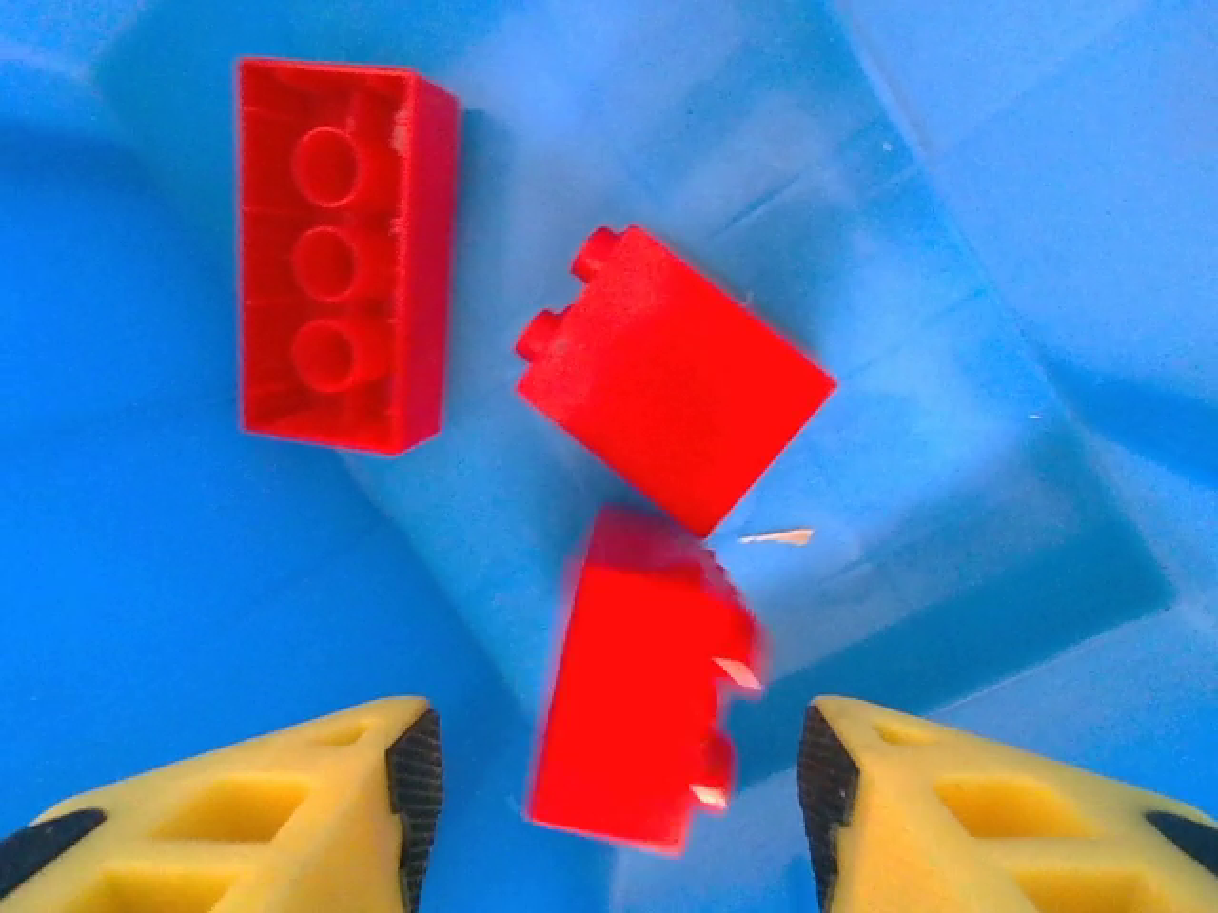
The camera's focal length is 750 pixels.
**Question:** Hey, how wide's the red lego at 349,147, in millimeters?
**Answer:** It measures about 36 millimeters.

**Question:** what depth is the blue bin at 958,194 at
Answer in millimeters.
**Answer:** Estimated at 128 millimeters.

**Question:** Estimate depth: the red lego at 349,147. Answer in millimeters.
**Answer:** Somewhere near 126 millimeters.

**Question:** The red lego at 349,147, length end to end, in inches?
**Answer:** I'd guess 2.5 inches.

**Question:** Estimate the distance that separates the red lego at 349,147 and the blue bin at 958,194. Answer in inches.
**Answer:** 4.1 inches

